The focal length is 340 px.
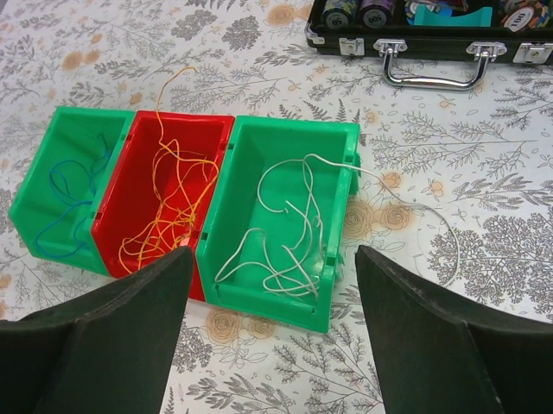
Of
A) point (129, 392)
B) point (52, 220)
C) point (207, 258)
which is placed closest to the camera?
point (129, 392)

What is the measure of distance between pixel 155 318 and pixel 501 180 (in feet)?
1.12

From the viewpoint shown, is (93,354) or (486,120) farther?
(486,120)

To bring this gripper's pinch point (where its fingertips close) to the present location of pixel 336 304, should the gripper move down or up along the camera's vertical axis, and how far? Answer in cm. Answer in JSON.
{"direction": "down", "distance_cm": 7.1}

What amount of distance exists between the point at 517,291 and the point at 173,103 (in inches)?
17.78

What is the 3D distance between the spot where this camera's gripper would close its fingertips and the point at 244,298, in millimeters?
174

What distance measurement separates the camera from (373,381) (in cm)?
29.9

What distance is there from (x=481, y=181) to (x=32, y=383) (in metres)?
0.37

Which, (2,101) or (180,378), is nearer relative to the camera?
(180,378)

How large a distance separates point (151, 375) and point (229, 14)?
523 mm

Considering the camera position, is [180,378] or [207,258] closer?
[207,258]

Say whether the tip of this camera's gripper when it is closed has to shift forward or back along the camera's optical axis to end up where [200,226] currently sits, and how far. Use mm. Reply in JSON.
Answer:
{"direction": "forward", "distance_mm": 154}

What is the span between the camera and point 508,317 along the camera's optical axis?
0.07 metres

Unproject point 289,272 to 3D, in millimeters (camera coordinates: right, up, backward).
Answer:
(13, -63, -345)

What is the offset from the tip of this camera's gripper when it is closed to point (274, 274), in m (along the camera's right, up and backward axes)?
(-0.001, -0.046, -0.197)

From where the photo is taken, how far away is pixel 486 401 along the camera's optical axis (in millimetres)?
62

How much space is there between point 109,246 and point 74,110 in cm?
17.4

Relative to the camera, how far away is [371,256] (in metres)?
0.13

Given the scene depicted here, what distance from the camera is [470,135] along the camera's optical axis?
34.7 cm

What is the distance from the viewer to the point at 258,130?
328 millimetres

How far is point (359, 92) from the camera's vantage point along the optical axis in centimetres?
39.7

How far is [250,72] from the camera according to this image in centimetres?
45.0

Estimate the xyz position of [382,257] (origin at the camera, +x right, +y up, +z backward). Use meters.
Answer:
(0.040, -0.018, -0.127)

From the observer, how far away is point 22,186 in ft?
1.24

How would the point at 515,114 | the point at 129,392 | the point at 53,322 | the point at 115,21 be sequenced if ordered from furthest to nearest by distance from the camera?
the point at 115,21 → the point at 515,114 → the point at 129,392 → the point at 53,322

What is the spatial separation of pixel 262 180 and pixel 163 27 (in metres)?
0.33

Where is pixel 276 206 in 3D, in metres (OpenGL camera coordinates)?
(0.000, 0.005, -0.374)
